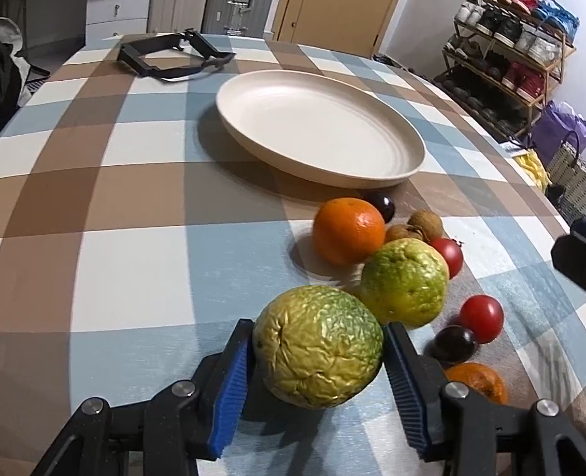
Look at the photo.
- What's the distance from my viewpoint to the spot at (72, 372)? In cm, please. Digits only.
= 11.1
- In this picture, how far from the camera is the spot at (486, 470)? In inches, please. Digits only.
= 1.6
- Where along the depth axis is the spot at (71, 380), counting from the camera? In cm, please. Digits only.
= 10.8
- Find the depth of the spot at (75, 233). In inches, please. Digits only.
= 6.3
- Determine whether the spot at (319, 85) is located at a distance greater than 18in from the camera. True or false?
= false
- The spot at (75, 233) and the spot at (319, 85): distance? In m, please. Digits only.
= 0.291
